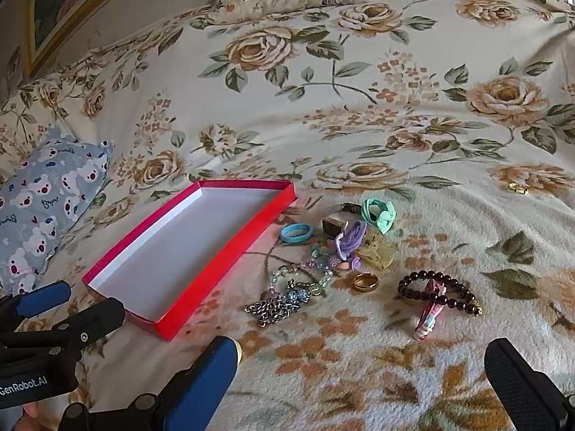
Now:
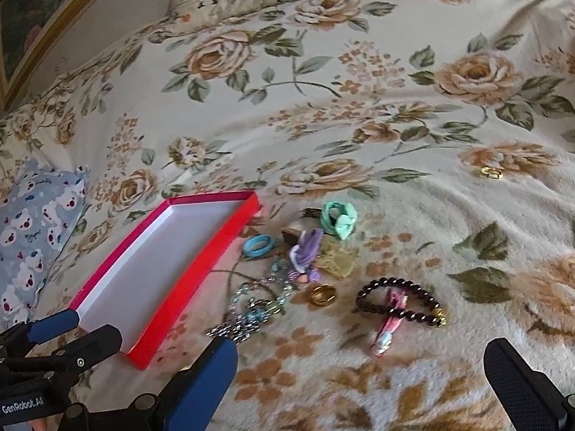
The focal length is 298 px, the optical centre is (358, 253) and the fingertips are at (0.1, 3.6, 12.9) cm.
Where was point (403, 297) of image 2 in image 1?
[443, 288]
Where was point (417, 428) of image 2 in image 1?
[460, 402]
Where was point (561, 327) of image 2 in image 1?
out of view
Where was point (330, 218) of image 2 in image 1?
[370, 213]
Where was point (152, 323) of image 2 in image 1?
[181, 297]
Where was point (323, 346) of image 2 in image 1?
[367, 327]
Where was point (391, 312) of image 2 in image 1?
[435, 299]
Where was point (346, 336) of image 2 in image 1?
[389, 320]
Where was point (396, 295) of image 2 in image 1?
[438, 286]
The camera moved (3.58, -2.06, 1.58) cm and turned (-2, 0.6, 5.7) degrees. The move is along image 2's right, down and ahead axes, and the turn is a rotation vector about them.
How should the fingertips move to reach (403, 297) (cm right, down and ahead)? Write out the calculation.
Match in image 1: (443, 288)
Lens distortion: too large to triangulate
Depth by eye ~ 22.8 cm
Right of the camera = (x - centre x) * depth / focal length = (403 - 358) * 22.8 / 298 = 3.4 cm
Down from the camera = (y - centre y) * depth / focal length = (297 - 253) * 22.8 / 298 = 3.4 cm
From the fingertips = (right, down, depth) - fingertips = (3.4, 3.4, 22.8) - (0.1, 3.6, 12.9) = (3.3, -0.2, 9.9) cm
Between the fingers? no
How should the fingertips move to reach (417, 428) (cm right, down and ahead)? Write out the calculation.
Match in image 1: (460, 402)
Lens distortion: too large to triangulate
Depth by eye ~ 14.8 cm
Right of the camera ~ 3.4 cm
Down from the camera ~ 10.1 cm
From the fingertips = (right, down, depth) - fingertips = (3.4, 10.1, 14.8) - (0.1, 3.6, 12.9) = (3.3, 6.5, 1.9) cm
Between the fingers? no
